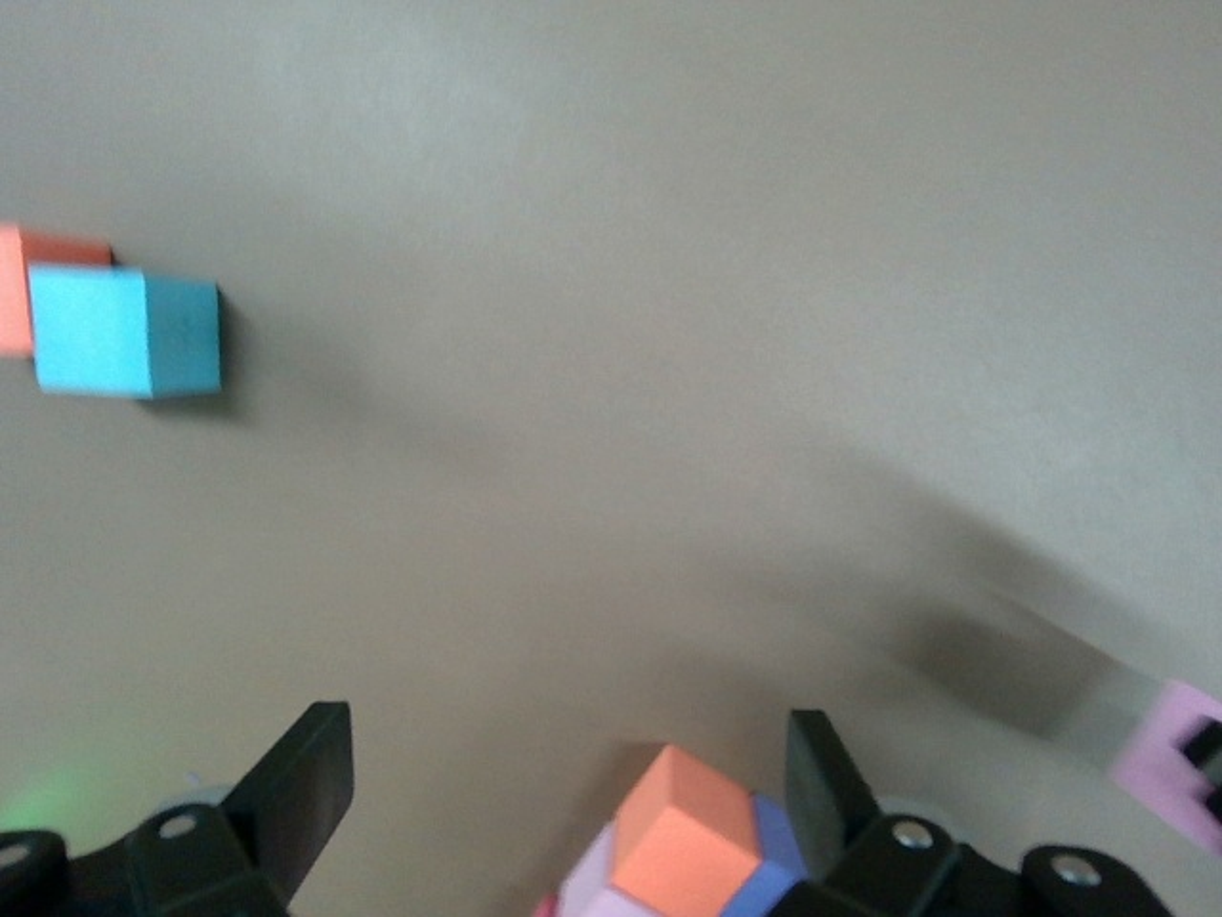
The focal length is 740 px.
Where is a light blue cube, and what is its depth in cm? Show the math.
Pixel: (125, 333)
Opposite edges: (123, 395), (126, 269)
Span in pixels = √((126 - 123)² + (395 - 269)²) = 126 px
Real span ≈ 6.2 cm
Depth = focal length · real span / span in pixels = 740 · 6.2 / 126 = 36.4 cm
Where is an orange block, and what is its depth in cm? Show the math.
Pixel: (684, 822)
Opposite edges: (624, 803), (747, 880)
Span in pixels = √((747 - 624)² + (880 - 803)²) = 145 px
Real span ≈ 8.3 cm
Depth = focal length · real span / span in pixels = 740 · 8.3 / 145 = 42.4 cm
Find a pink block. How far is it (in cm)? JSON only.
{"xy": [1177, 715], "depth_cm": 29.8}
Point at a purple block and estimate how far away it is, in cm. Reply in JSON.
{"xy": [587, 889], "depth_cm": 42.6}
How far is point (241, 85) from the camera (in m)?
0.397
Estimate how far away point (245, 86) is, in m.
0.397
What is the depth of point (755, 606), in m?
0.429
